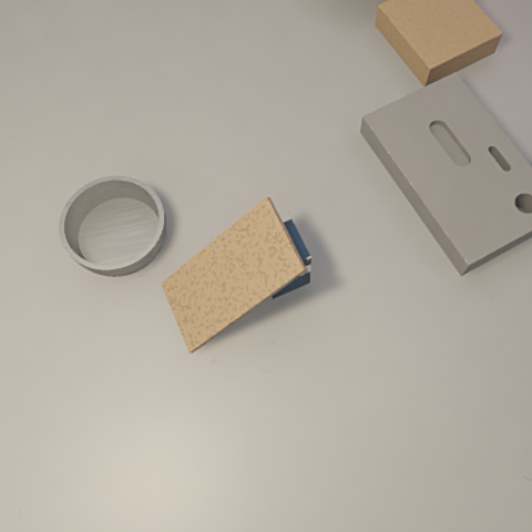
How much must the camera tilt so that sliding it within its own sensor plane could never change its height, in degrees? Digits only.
22
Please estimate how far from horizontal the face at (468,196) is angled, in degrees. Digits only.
0
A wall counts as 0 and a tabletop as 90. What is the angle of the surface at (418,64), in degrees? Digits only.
1
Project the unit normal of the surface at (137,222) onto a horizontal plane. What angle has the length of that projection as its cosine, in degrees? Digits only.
90
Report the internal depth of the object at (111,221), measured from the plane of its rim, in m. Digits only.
0.03
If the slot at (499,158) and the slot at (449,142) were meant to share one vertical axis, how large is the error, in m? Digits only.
0.05
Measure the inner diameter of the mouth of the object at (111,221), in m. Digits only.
0.09
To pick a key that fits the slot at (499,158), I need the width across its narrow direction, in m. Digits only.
0.01
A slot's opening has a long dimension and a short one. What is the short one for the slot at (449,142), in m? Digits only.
0.02
